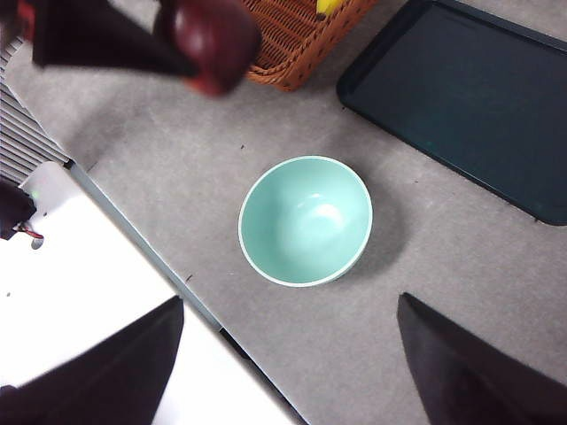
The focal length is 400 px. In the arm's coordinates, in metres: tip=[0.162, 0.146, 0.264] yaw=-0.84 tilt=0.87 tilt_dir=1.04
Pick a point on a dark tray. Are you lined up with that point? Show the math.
Dark tray: at (461, 98)
Spot straight below the gripper: (387, 369)
Offset right in the image ~ 0.095 m
Offset up in the image ~ 0.248 m
Image right, in the arm's axes = (cos(yaw), sin(yaw)) = (cos(-0.84), sin(-0.84)) = (0.667, -0.745)
Image up, in the arm's axes = (-sin(yaw), cos(yaw)) = (0.745, 0.667)
Move = offset right * image right + offset up * image up = 0.095 * (0.667, -0.745) + 0.248 * (0.745, 0.667) = (0.248, 0.095) m
Goal = tip + move = (0.162, 0.146) + (0.248, 0.095) = (0.410, 0.241) m
Distance to move = sqrt(0.248**2 + 0.095**2) = 0.266 m
Lined up (within 0.02 m)? 0.266 >= 0.02, so no
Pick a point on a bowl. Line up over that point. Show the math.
Bowl: at (306, 222)
Spot straight below the gripper: (387, 369)
Offset right in the image ~ -0.065 m
Offset up in the image ~ 0.135 m
Image right, in the arm's axes = (cos(yaw), sin(yaw)) = (cos(-0.84), sin(-0.84)) = (0.667, -0.745)
Image up, in the arm's axes = (-sin(yaw), cos(yaw)) = (0.745, 0.667)
Move = offset right * image right + offset up * image up = -0.065 * (0.667, -0.745) + 0.135 * (0.745, 0.667) = (0.057, 0.138) m
Goal = tip + move = (0.162, 0.146) + (0.057, 0.138) = (0.219, 0.284) m
Distance to move = sqrt(0.057**2 + 0.138**2) = 0.149 m
Already lined up (within 0.02 m)? 0.149 >= 0.02, so no
